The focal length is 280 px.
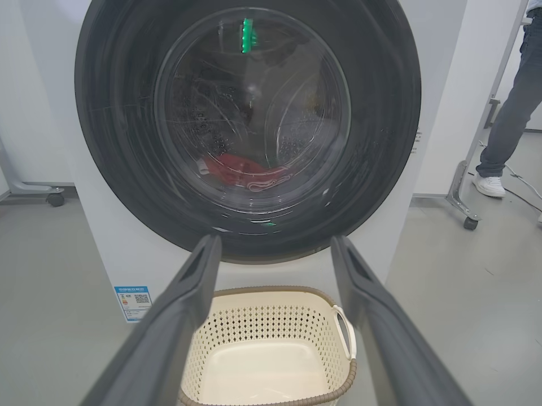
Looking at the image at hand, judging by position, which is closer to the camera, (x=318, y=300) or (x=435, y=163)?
(x=318, y=300)

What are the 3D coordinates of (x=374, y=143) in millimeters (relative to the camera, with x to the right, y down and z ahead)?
(156, -89, 410)

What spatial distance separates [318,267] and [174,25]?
46.3 cm

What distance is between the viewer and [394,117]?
0.39 metres

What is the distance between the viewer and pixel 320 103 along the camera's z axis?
0.44 meters

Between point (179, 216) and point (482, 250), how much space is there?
1.03 metres

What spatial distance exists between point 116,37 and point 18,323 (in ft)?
2.20

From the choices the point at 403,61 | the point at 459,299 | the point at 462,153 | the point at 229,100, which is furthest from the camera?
the point at 462,153

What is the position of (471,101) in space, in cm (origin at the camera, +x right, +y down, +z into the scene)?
(72.5, -36.7, 96.0)

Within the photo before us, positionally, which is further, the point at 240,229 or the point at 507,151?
the point at 507,151

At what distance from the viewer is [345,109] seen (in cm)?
42.0

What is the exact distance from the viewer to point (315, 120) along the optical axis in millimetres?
455

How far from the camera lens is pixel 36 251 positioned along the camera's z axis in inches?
32.89

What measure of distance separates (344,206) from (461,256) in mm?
707

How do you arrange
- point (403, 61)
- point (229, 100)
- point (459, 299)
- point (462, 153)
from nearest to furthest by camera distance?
point (403, 61) → point (229, 100) → point (459, 299) → point (462, 153)

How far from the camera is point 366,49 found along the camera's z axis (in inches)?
13.88

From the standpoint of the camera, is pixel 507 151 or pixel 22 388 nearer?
pixel 22 388

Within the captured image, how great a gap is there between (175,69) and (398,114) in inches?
12.70

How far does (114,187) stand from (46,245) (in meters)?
0.68

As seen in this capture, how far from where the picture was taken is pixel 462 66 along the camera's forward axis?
90.1 cm

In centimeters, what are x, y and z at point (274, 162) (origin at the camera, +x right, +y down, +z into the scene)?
(0.7, -7.4, 51.5)

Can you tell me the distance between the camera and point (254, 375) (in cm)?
51.6

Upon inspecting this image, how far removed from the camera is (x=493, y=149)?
129.0cm
